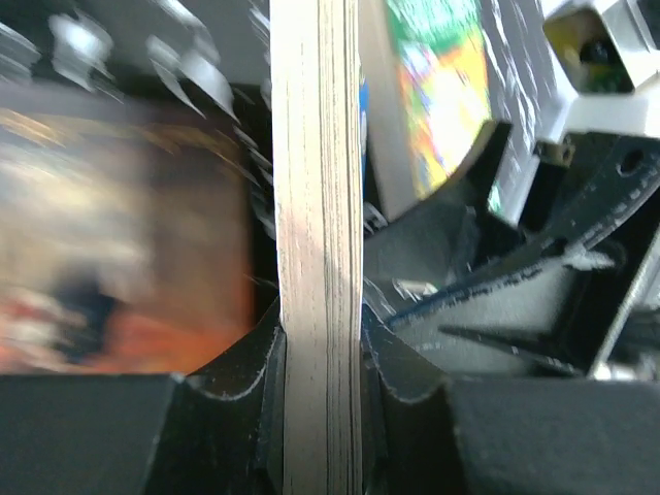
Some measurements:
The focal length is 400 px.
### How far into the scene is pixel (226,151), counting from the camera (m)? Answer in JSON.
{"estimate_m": 0.165}

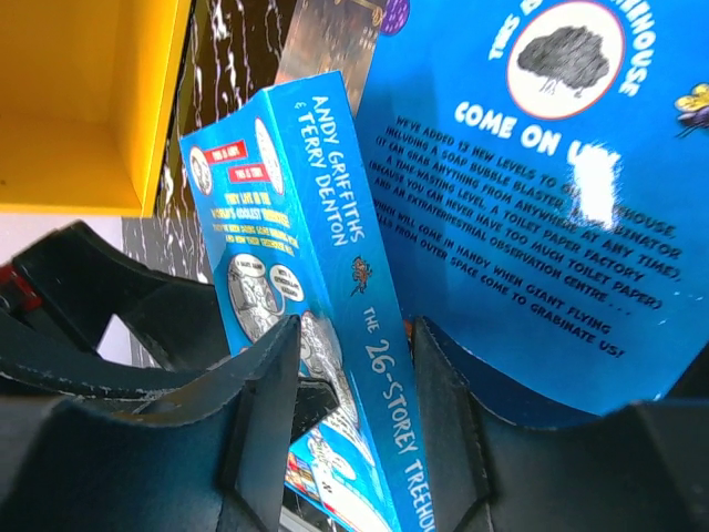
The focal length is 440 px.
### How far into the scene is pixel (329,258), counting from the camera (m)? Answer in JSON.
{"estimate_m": 0.133}

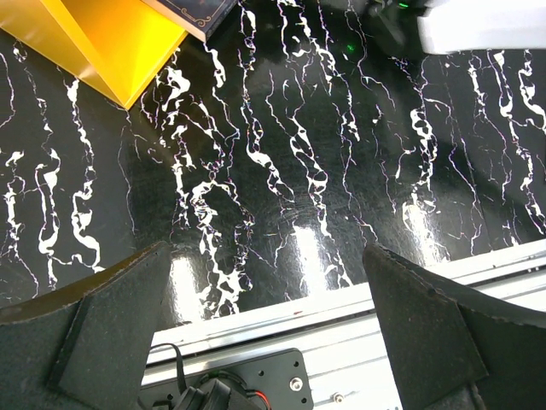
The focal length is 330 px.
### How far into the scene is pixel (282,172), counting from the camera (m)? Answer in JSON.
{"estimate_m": 0.410}

